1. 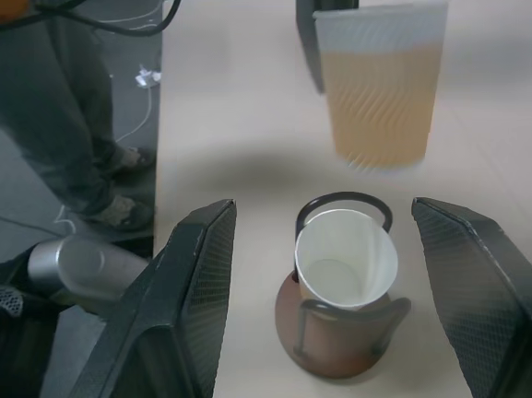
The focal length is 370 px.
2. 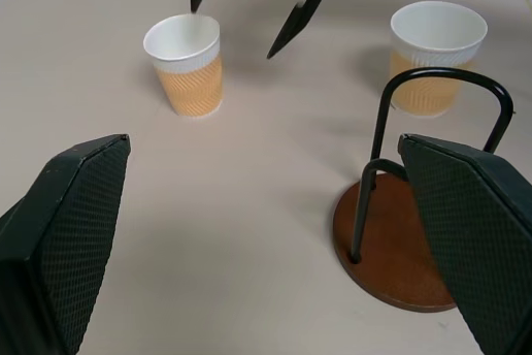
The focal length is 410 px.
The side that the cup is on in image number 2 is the left.
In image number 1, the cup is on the right.
